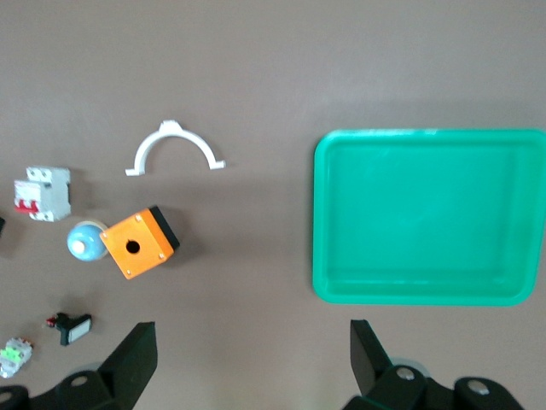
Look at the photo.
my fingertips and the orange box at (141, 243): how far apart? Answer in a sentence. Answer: The distance separating the orange box from the fingertips is 35.9 centimeters.
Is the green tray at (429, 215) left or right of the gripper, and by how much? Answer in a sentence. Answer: To be in line with the green tray, the fingertips should slide 25.2 centimeters to the right.
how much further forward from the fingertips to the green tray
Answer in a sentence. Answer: Along where the gripper points, the separation between its tips and the green tray is 34.2 centimeters.
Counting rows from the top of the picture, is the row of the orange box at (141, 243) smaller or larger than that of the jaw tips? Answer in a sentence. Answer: The row number is smaller for the orange box at (141, 243).
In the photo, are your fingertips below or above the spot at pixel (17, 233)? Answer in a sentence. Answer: The fingertips appear below the spot at pixel (17, 233) in the photo.
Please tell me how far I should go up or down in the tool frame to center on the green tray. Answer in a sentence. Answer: In the wrist camera image, the vertical offset of the green tray from the gripper's pointing line is 0.6 centimeters up.
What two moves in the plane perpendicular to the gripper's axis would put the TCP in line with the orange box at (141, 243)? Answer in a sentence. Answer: Aligning the claw with the orange box at (141, 243) in gripper coordinates takes 17.9 centimeters to the left and 2.9 centimeters down.
